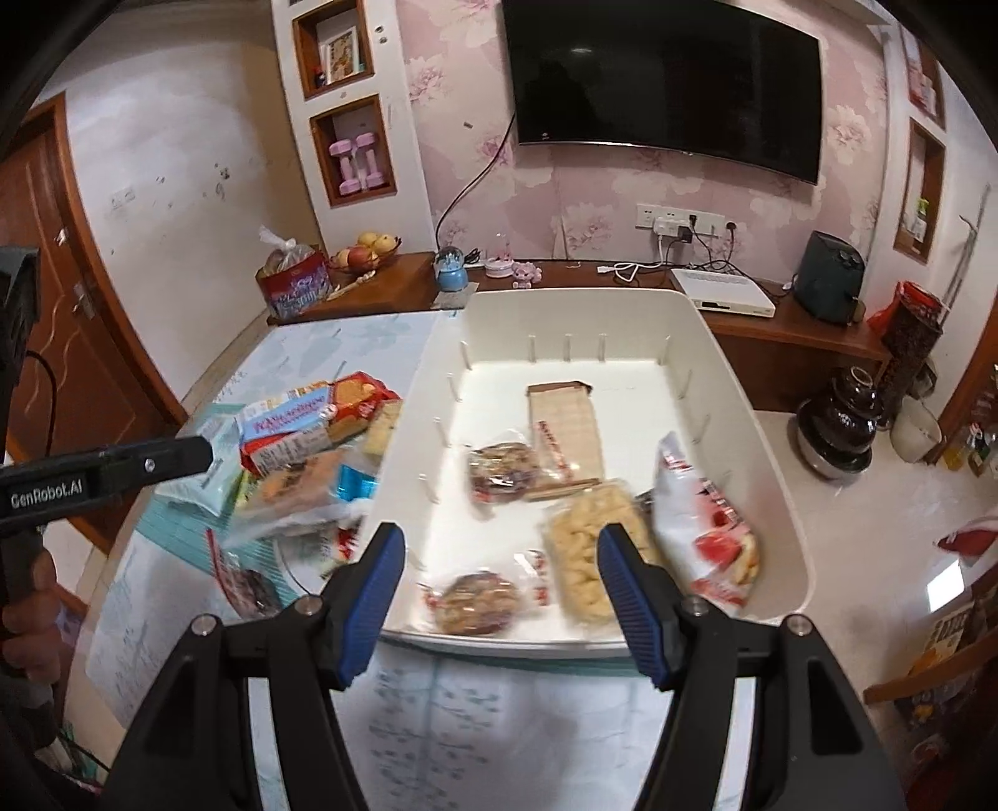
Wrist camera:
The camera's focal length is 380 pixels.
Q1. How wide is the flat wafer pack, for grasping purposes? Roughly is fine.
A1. 6 cm

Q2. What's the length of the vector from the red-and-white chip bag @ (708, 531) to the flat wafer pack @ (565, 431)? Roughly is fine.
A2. 16 cm

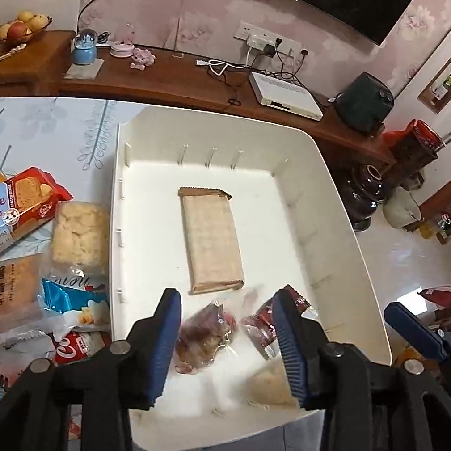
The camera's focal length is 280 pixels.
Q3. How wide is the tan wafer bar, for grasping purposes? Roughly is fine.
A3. 6 cm

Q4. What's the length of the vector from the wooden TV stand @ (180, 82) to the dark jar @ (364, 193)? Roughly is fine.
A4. 98 cm

